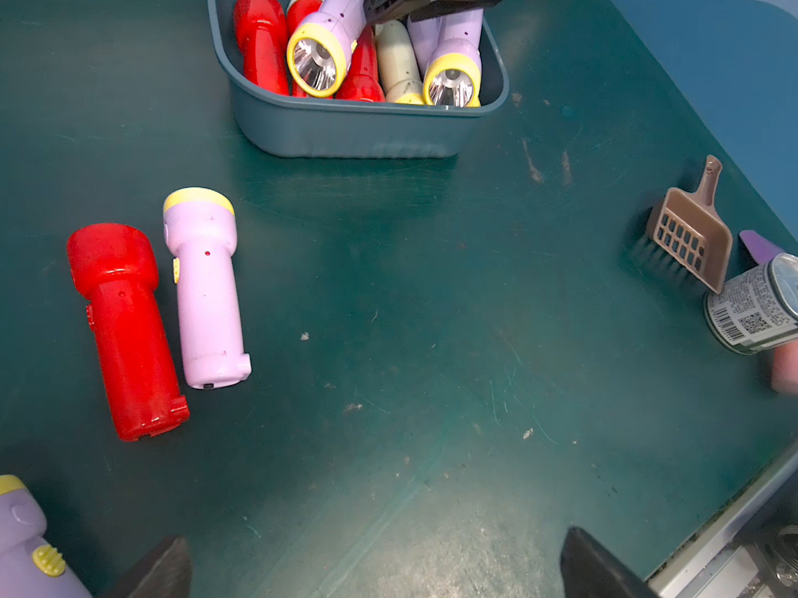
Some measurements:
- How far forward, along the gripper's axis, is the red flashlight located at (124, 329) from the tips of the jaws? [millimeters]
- Looks like 120 millimeters.
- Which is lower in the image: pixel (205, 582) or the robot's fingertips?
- Pixel (205, 582) is lower in the image.
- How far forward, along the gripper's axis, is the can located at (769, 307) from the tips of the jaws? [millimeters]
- Looks like 230 millimeters.
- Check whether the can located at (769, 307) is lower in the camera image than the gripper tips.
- Nope.
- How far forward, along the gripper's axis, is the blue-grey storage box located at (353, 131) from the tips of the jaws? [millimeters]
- Looks like 263 millimeters.
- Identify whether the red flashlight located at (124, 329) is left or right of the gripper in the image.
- It's left for the red flashlight located at (124, 329).
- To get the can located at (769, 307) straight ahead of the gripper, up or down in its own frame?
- The gripper should go down.
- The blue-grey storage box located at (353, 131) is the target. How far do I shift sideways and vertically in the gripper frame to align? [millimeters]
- Move 17 millimeters left and 74 millimeters up.
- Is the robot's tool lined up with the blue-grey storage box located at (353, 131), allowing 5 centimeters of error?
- Nope.
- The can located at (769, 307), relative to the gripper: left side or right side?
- From what I can see, right.
